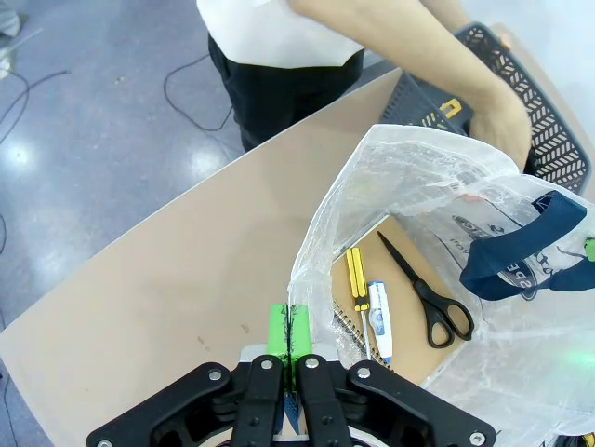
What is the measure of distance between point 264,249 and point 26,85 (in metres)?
1.850

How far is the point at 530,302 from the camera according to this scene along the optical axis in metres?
0.333

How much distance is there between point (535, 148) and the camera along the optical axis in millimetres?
430

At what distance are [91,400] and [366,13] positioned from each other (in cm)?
56.2

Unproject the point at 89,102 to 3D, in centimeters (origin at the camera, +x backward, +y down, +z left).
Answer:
(-131.8, -60.4, 95.3)

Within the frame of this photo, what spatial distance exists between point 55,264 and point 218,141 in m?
0.885

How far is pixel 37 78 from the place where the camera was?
131.6 centimetres

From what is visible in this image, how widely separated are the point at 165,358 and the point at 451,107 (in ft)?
1.760

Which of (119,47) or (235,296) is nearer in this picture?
(235,296)

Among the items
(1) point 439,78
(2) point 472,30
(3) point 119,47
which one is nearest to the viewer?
(1) point 439,78

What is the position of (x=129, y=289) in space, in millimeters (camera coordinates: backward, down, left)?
(-398, 75, 209)

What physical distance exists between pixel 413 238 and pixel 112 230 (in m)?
1.194

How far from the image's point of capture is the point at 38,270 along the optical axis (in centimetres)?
117.8

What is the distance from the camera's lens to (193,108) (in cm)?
135.7

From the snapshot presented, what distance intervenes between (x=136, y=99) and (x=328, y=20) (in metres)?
1.347

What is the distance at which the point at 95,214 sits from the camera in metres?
1.238

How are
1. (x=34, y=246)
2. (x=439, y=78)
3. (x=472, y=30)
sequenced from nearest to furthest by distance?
(x=439, y=78), (x=472, y=30), (x=34, y=246)

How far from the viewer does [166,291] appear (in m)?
0.403

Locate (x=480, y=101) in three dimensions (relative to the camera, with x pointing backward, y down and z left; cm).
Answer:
(-30.4, -13.7, -20.2)

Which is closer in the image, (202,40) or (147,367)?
(147,367)

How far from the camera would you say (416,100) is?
34.6cm

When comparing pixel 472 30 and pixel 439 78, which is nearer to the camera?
pixel 439 78

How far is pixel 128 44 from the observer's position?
1389 millimetres
